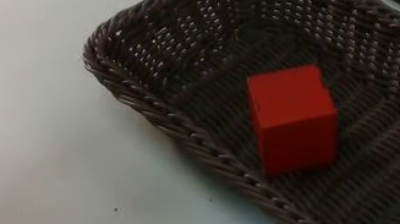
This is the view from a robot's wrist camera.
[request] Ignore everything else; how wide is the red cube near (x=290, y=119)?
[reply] 5.3 cm.
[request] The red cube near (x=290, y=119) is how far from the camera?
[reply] 47.3 cm.
